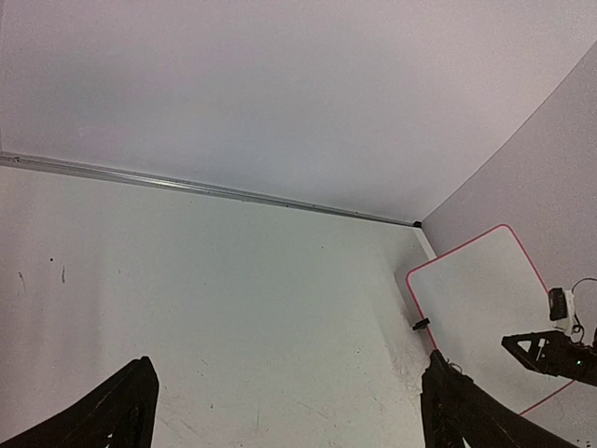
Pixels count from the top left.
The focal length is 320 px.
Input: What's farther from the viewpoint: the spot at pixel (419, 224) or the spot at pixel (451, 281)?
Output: the spot at pixel (419, 224)
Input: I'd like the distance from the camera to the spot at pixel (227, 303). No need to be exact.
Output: about 18 inches
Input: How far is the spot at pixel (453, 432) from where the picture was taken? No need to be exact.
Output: about 3 inches
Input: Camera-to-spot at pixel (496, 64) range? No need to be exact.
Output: about 21 inches
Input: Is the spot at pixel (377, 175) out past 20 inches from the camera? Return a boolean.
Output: true
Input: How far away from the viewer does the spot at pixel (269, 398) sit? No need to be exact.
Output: about 16 inches
